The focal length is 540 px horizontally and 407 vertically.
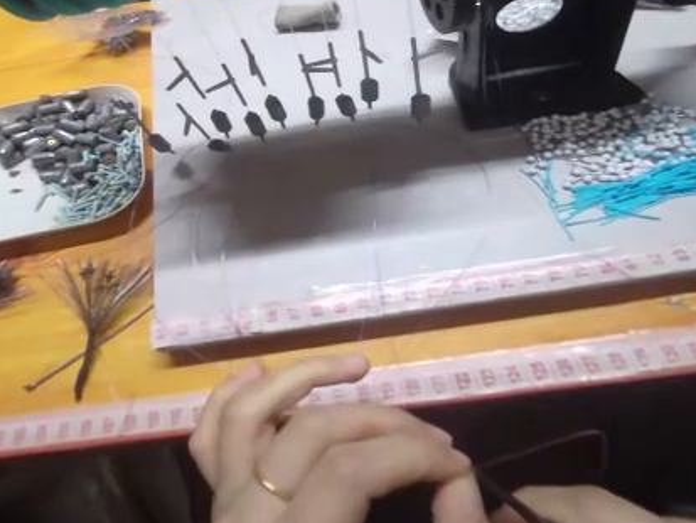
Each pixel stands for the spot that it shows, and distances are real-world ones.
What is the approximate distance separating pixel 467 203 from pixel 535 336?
76 mm

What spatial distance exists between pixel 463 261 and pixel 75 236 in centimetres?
20.7

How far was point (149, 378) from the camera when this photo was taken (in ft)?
0.881

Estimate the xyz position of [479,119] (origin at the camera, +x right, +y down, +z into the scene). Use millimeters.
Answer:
(70, -97, 280)

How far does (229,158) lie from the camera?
0.940 ft

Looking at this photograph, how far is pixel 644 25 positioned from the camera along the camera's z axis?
11.66 inches

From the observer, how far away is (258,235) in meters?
0.269

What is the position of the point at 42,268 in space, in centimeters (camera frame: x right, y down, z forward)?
(-16.9, 0.8, 29.5)

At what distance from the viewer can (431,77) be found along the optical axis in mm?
296

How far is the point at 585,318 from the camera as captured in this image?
0.263 metres

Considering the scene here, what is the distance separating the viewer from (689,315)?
0.856 feet

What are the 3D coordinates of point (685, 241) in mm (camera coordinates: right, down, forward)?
(139, -15, 255)

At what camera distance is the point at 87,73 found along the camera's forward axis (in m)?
0.352

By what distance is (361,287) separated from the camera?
0.841ft

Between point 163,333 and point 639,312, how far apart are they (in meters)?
0.202
